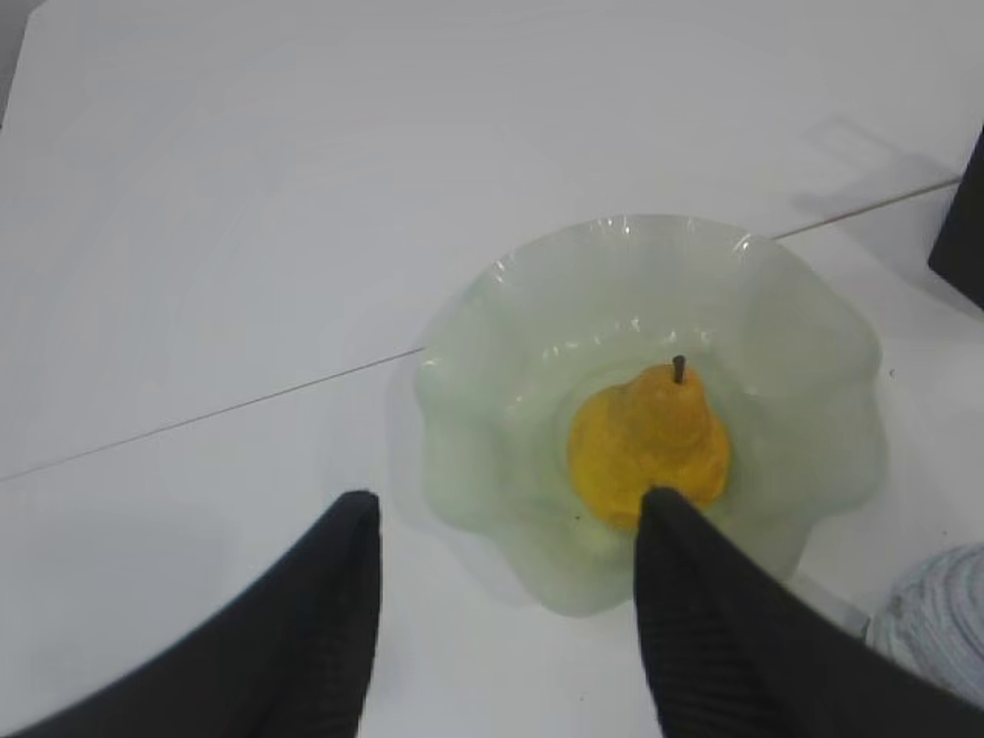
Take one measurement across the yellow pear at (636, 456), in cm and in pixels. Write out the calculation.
Actual span ≈ 7.2 cm
Edges: (573, 487), (717, 417)
Span in pixels = √((717 - 573)² + (487 - 417)²) = 160 px
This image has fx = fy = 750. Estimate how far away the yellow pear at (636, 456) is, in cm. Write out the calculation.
Distance from the camera = focal length × actual span / span in pixels = 750 × 7.2 / 160 = 33.8 cm
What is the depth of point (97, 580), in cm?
41.2
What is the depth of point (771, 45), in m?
0.568
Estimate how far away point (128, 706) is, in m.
0.065
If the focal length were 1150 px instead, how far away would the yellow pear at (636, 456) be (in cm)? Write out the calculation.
Distance from the camera = focal length × actual span / span in pixels = 1150 × 7.2 / 160 = 51.8 cm
